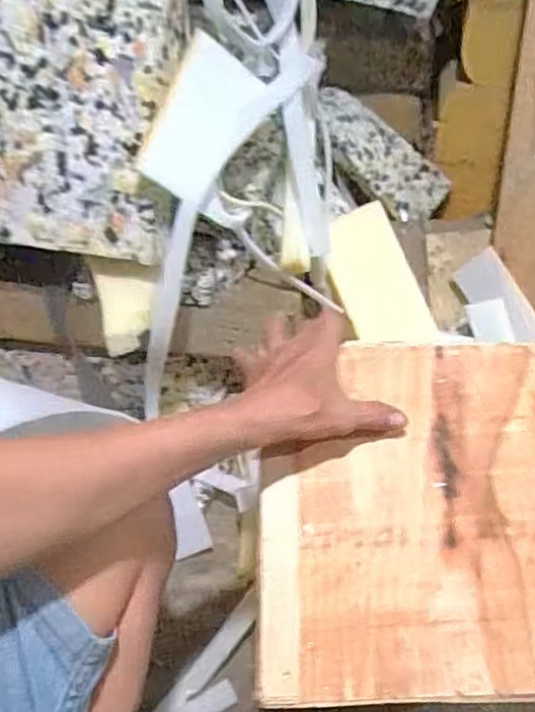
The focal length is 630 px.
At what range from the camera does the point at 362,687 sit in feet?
1.441

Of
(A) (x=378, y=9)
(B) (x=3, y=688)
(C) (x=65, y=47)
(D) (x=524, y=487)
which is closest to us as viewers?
(B) (x=3, y=688)

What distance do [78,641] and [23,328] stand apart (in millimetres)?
646

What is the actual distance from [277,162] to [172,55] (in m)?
0.200

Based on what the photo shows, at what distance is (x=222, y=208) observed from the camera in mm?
849

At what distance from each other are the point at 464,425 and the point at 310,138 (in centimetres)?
56.4

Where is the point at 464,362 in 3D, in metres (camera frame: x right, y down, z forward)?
(0.176, 0.008, 0.546)

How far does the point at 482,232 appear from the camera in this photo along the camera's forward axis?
1098mm

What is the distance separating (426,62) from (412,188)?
0.223 meters

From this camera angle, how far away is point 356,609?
0.465 m

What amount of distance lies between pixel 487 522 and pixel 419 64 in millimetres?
940

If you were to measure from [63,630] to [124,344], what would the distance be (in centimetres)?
45.1

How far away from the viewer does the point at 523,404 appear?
1.733 ft

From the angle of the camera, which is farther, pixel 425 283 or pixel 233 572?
pixel 425 283

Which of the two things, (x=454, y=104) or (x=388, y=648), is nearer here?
(x=388, y=648)

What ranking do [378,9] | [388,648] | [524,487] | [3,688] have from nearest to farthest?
[3,688] → [388,648] → [524,487] → [378,9]

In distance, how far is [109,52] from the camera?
31.35 inches

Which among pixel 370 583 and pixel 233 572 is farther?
pixel 233 572

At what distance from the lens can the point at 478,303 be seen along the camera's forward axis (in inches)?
41.77

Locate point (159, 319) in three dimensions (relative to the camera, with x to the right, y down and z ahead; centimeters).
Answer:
(-14.7, -4.5, 90.4)

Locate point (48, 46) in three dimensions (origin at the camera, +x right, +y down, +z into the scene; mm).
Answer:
(-248, -350, 808)

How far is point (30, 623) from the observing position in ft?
1.363

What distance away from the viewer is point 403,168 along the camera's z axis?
114.1 cm
